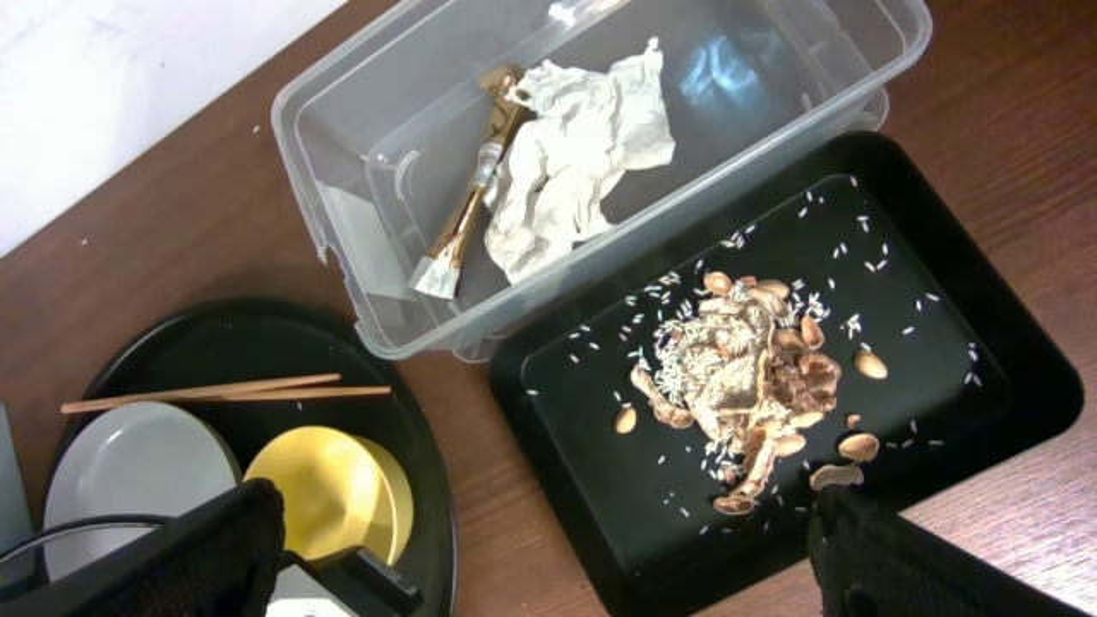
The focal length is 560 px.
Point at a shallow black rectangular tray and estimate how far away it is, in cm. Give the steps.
Position in the image: (672, 556)
Endpoints: (548, 494), (988, 264)
Apparent size = √((988 - 548)² + (494 - 264)²) = 496 px
Physical size ≈ 27.7 cm
Distance = focal length × physical size / apparent size = 560 × 27.7 / 496 = 31.3 cm
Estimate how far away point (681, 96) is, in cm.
37.9
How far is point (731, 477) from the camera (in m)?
0.338
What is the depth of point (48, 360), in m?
0.496
